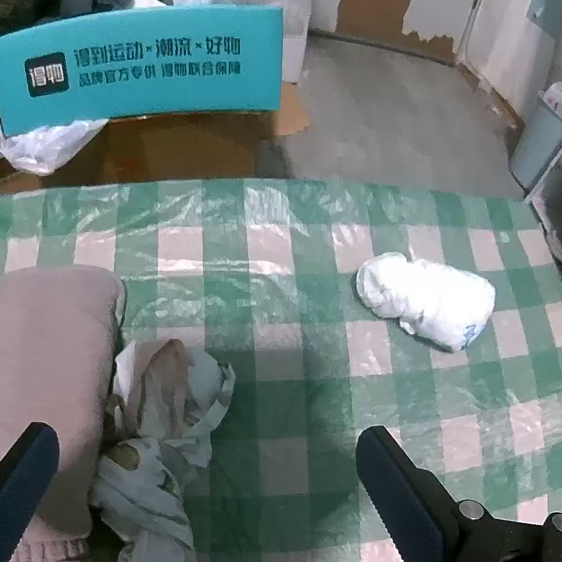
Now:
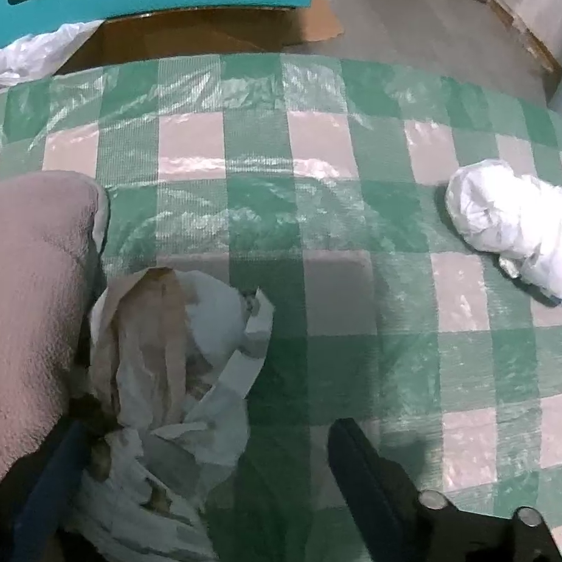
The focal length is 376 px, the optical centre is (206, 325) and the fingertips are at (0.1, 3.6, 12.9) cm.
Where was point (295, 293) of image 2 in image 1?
[248, 354]
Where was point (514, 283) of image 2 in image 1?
[414, 338]
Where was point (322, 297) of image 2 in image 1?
[266, 355]
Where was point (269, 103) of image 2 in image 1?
[234, 219]
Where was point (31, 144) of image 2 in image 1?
[65, 240]
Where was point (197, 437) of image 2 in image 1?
[189, 448]
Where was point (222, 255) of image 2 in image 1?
[200, 328]
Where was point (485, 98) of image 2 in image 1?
[400, 197]
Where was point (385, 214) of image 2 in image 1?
[312, 297]
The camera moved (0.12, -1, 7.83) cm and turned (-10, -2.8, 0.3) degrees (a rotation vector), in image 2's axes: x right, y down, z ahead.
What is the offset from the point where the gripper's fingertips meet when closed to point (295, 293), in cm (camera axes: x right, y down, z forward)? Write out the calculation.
Match in image 1: (248, 354)
Lens distortion: small
With the camera's turn undone = (248, 354) rotated by (10, 2.8, -0.3) degrees = (267, 288)
Shift in x = 267 - 295 = -28 px
Pixels from centre = 267 - 206 = 61 px
Depth = (focal length × move right - pixels from centre × move ahead) / shift = (376 × 0.12 - 61 × 7.83) / (-28) = (45.12 - 477.63) / (-28) = -432.51 / (-28) = 15.4 cm
Right of the camera = (x - centre x) × depth / focal length = (295 - 206) × 15.4 / 376 = 3.6 cm
Down from the camera = (y - centre y) × depth / focal length = (293 - 325) × 15.4 / 376 = -1.3 cm
From the fingertips = (right, down, depth) - fingertips = (3.6, -1.3, 15.4) - (0.1, 3.6, 12.9) = (3.5, -4.9, 2.5) cm
Between the fingers? no
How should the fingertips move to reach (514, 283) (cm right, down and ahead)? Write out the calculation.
Match in image 1: (414, 338)
Lens distortion: too large to triangulate
Depth by eye ≈ 13.5 cm
Right of the camera ≈ 14.9 cm
Down from the camera ≈ -2.0 cm
From the fingertips = (right, down, depth) - fingertips = (14.9, -2.0, 13.5) - (0.1, 3.6, 12.9) = (14.8, -5.6, 0.6) cm
Between the fingers? no
